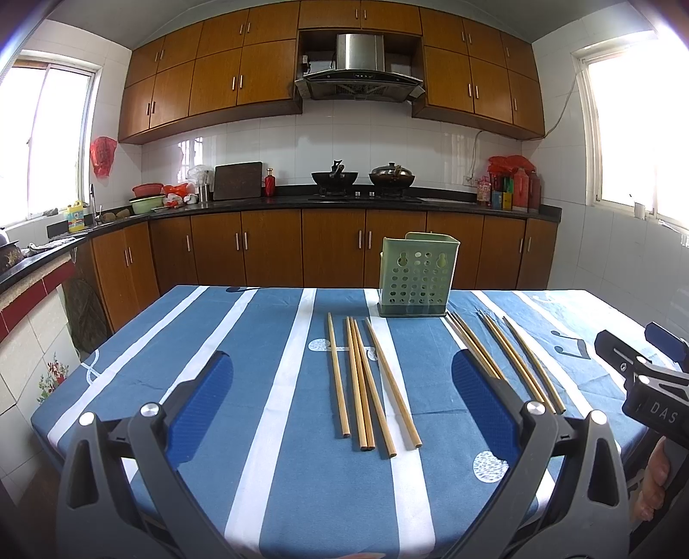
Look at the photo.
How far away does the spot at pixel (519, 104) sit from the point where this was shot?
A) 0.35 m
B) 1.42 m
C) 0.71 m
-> B
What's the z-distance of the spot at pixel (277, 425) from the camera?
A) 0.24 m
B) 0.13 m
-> A
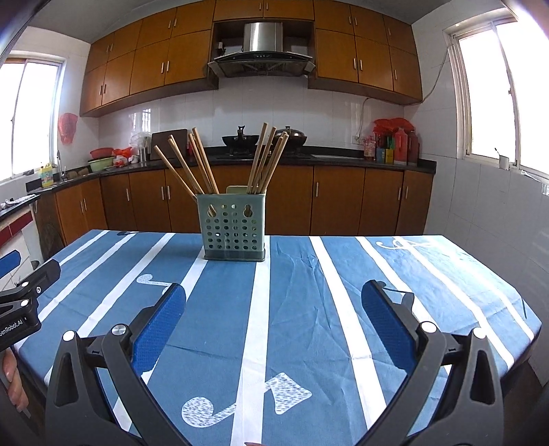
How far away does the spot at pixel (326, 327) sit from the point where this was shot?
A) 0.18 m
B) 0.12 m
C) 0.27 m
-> C
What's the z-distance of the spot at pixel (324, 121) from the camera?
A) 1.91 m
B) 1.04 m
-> A
